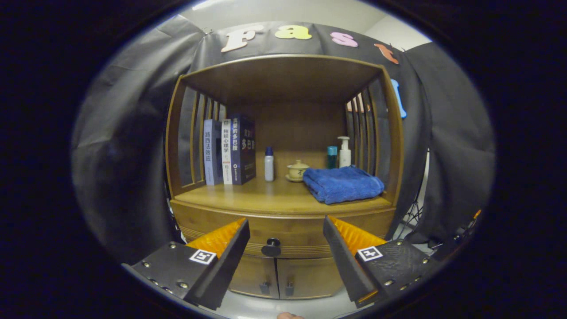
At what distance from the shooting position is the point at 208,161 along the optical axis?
1.401ft

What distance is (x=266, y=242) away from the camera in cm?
25.9

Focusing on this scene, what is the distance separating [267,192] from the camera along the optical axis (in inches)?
14.89

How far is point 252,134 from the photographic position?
1.806ft

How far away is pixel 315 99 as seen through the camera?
20.63 inches

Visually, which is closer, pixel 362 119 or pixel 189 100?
pixel 362 119

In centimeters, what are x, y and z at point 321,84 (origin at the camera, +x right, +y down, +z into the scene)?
(11.3, -29.6, 38.7)

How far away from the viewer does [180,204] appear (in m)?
0.264

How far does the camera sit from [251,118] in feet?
1.927

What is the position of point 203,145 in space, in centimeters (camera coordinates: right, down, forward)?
(-27.2, -7.4, 42.2)

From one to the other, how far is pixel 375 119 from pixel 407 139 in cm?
52.6

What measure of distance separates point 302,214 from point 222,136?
377 mm

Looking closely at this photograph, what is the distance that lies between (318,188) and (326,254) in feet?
0.595

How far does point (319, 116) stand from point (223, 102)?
1.352ft

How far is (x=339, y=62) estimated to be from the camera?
0.244m

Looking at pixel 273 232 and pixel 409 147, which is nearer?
pixel 273 232

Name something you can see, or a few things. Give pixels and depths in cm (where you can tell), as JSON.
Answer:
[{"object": "wooden cabinet", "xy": [284, 177]}, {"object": "folded blue towel", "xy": [343, 184], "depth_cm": 29.3}, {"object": "pale ceiling", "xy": [310, 10]}]

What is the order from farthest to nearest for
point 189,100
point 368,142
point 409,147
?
1. point 409,147
2. point 189,100
3. point 368,142
